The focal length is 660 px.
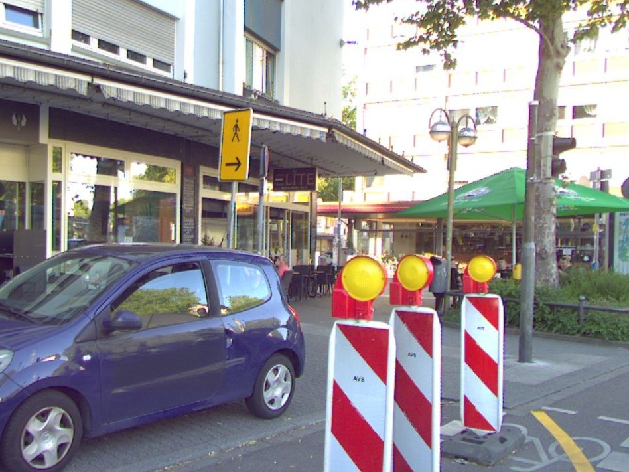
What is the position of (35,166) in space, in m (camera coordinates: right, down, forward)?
(-4.67, -1.14, 10.48)

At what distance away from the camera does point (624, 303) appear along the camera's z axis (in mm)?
12130

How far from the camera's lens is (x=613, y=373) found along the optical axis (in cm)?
886

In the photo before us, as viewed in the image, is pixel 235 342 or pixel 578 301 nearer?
pixel 235 342

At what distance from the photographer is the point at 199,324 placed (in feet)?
16.6

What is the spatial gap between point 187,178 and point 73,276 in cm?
904

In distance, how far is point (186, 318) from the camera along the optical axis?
195 inches

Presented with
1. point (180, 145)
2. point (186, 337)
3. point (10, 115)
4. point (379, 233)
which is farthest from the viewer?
point (379, 233)

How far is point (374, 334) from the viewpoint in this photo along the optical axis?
11.1 metres

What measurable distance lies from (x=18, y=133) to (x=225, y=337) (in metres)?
6.40

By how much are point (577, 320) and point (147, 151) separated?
796cm

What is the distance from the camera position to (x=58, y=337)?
4.06 meters

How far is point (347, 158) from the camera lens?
18.7 m

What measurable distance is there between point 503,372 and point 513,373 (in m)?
0.10

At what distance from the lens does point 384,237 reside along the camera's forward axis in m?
40.6

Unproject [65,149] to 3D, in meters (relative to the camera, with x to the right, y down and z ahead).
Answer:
(-4.12, -1.41, 10.43)

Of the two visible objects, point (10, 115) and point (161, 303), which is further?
point (10, 115)

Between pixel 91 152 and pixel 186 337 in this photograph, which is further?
pixel 91 152

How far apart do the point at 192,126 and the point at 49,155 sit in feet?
9.78

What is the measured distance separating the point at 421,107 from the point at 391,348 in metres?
27.0

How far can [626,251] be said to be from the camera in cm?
1751

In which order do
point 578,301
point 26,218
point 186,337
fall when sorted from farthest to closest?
point 578,301 > point 26,218 > point 186,337

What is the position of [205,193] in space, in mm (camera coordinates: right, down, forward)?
(-2410, -911, 14424)
